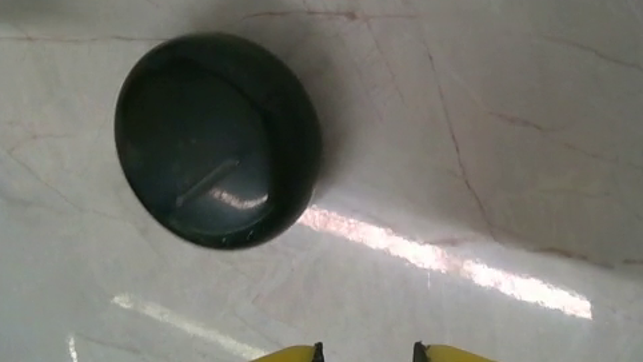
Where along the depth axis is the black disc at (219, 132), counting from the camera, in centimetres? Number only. 10.8
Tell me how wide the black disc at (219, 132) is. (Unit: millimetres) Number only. 47
